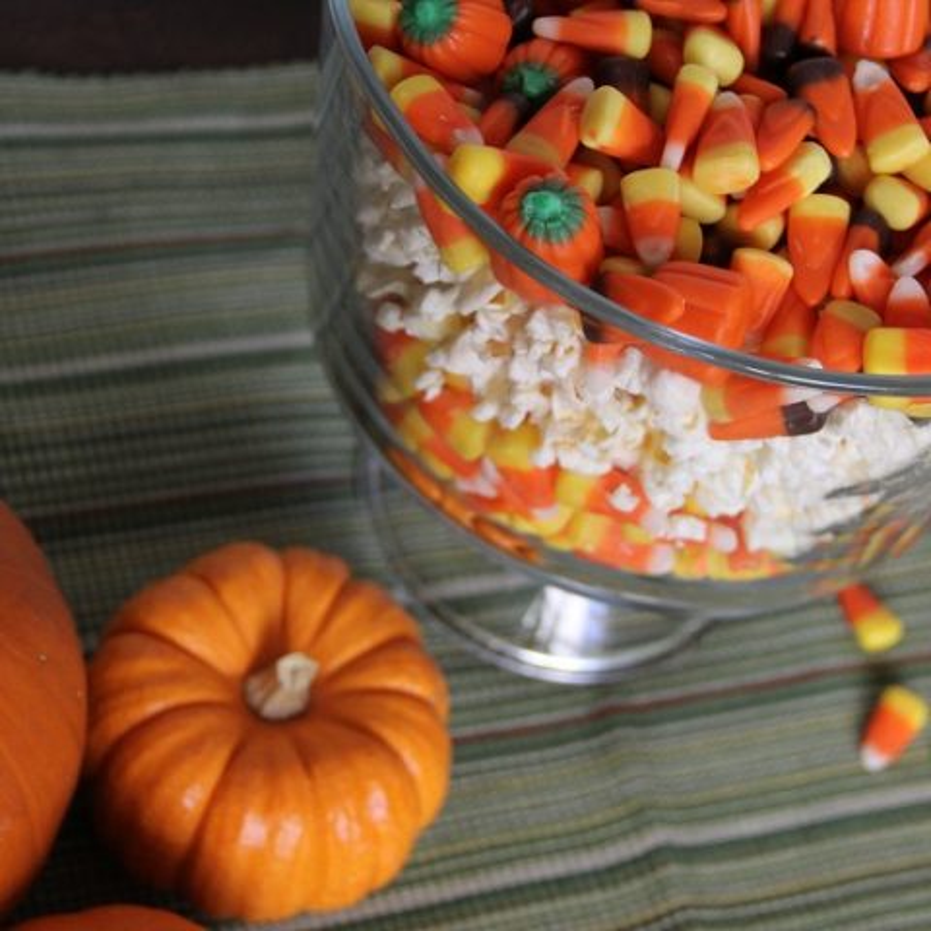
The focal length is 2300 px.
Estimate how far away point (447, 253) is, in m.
0.431
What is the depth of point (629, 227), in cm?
44.1
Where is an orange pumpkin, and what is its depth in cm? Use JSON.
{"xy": [266, 734], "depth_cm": 47.0}
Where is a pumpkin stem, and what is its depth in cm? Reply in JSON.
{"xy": [282, 687], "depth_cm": 47.3}
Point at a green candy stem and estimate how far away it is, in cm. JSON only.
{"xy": [551, 212], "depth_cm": 42.3}
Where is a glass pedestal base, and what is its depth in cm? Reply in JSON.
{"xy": [511, 596], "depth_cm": 55.4}
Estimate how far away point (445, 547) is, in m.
0.557
